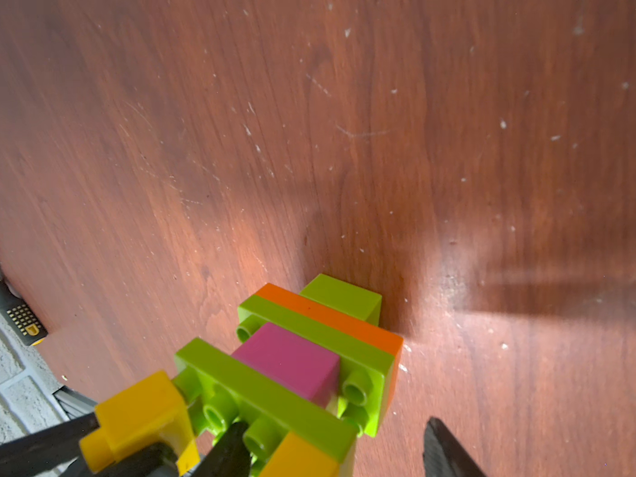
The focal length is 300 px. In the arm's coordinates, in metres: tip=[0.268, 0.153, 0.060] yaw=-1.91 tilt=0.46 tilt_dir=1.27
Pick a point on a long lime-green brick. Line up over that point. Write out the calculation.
Long lime-green brick: pixel (262, 397)
Spot straight below the gripper: (358, 406)
Offset right in the image ≈ -0.019 m
Offset up in the image ≈ 0.020 m
Image right, in the arm's axes = (cos(yaw), sin(yaw)) = (cos(-1.91), sin(-1.91)) = (-0.333, -0.943)
Image up, in the arm's axes = (-sin(yaw), cos(yaw)) = (0.943, -0.333)
Move = offset right × image right + offset up × image up = -0.019 × (-0.333, -0.943) + 0.020 × (0.943, -0.333) = (0.025, 0.011) m
Goal = tip + move = (0.268, 0.153) + (0.025, 0.011) = (0.293, 0.164) m
Length of the move = √(0.025² + 0.011²) = 0.027 m
Lined up to begin with (within 0.02 m)? 0.027 ≥ 0.02, so no
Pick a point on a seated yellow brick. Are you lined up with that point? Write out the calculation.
Seated yellow brick: pixel (141, 416)
Spot straight below the gripper: (358, 406)
Offset right in the image ≈ -0.048 m
Offset up in the image ≈ 0.014 m, ignoring height (the point only appears below the landing spot because of the viewpoint)
Image right, in the arm's axes = (cos(yaw), sin(yaw)) = (cos(-1.91), sin(-1.91)) = (-0.333, -0.943)
Image up, in the arm's axes = (-sin(yaw), cos(yaw)) = (0.943, -0.333)
Move = offset right × image right + offset up × image up = -0.048 × (-0.333, -0.943) + 0.014 × (0.943, -0.333) = (0.029, 0.041) m
Goal = tip + move = (0.268, 0.153) + (0.029, 0.041) = (0.297, 0.194) m
Length of the move = √(0.029² + 0.041²) = 0.050 m
Lined up (within 0.02 m)? 0.050 ≥ 0.02, so no
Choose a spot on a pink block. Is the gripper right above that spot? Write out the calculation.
Pink block: pixel (280, 354)
Spot straight below the gripper: (358, 406)
Offset right in the image ≈ -0.025 m
Offset up in the image ≈ 0.019 m
Image right, in the arm's axes = (cos(yaw), sin(yaw)) = (cos(-1.91), sin(-1.91)) = (-0.333, -0.943)
Image up, in the arm's axes = (-sin(yaw), cos(yaw)) = (0.943, -0.333)
Move = offset right × image right + offset up × image up = -0.025 × (-0.333, -0.943) + 0.019 × (0.943, -0.333) = (0.026, 0.017) m
Goal = tip + move = (0.268, 0.153) + (0.026, 0.017) = (0.294, 0.170) m
Length of the move = √(0.026² + 0.017²) = 0.031 m
Lined up (within 0.02 m)? 0.031 ≥ 0.02, so no
